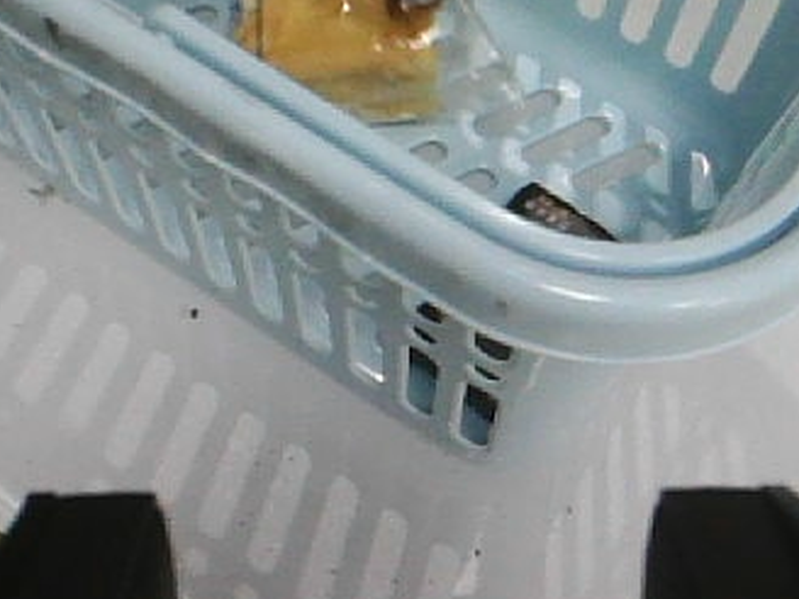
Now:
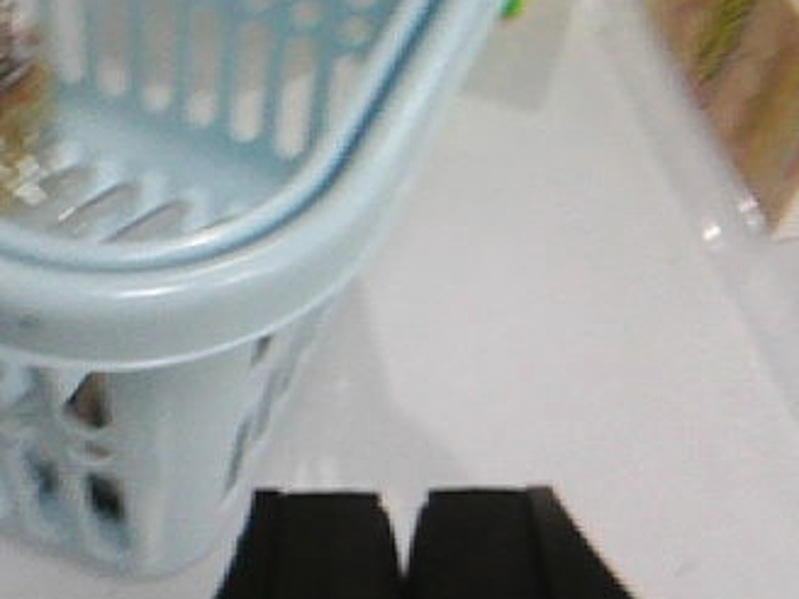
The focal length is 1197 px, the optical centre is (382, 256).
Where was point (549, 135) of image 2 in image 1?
out of view
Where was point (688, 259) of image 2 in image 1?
out of view
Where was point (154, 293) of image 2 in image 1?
[625, 303]
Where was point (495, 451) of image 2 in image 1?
out of view
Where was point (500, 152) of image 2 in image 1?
out of view
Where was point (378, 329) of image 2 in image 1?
hidden
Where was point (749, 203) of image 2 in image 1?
out of view
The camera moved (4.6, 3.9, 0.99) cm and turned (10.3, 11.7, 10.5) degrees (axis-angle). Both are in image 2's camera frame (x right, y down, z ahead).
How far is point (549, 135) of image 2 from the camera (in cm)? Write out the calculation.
Match in image 1: out of view, so can't triangulate
Depth ≈ 53.1 cm
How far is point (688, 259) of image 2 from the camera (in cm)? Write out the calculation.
Match in image 1: out of view, so can't triangulate
Depth ≈ 49.2 cm
